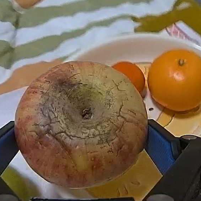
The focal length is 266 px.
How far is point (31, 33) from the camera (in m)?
0.655
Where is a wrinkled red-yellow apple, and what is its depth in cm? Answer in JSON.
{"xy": [81, 125], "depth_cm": 11.6}
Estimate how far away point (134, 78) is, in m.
0.236
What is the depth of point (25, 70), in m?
0.514
